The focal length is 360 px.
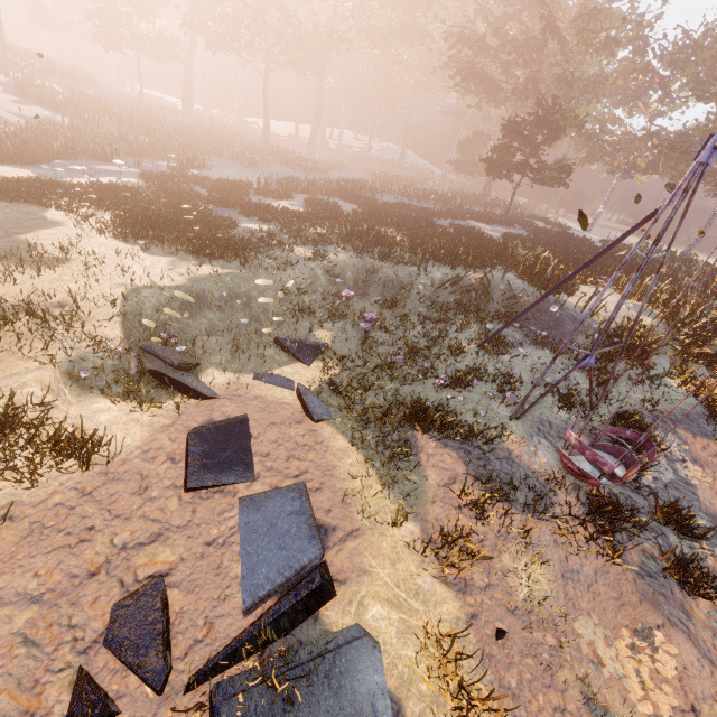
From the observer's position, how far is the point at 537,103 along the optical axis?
87.1ft

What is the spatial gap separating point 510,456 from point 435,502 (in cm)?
237

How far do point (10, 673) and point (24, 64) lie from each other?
5348cm

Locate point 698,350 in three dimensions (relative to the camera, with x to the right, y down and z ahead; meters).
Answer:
(12.27, -0.30, 12.94)

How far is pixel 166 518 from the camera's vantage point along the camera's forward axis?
17.3 ft

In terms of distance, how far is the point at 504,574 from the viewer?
17.5 ft

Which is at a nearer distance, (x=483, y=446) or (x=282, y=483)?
(x=282, y=483)

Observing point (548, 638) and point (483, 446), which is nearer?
point (548, 638)

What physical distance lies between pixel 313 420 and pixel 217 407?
6.55 ft

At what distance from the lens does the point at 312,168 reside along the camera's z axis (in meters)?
42.7

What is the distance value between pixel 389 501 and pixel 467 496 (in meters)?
1.41

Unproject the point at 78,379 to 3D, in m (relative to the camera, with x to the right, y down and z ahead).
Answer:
(-5.57, 0.41, 7.14)

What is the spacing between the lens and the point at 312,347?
32.8 ft

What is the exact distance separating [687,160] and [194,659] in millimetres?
48604

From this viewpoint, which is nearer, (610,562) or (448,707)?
(448,707)

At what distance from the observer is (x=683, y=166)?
33312mm

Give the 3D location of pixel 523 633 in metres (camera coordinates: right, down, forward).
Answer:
(2.26, 3.76, 4.89)

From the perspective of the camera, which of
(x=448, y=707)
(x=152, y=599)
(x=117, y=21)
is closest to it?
(x=448, y=707)

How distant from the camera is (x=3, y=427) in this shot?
568 cm

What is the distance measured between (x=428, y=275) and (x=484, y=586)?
11649 mm

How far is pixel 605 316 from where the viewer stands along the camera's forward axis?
14023mm

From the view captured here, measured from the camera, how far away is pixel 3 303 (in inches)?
306

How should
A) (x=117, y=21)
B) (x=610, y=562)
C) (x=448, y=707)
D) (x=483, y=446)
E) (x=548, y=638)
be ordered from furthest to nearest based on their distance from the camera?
(x=117, y=21)
(x=483, y=446)
(x=610, y=562)
(x=548, y=638)
(x=448, y=707)
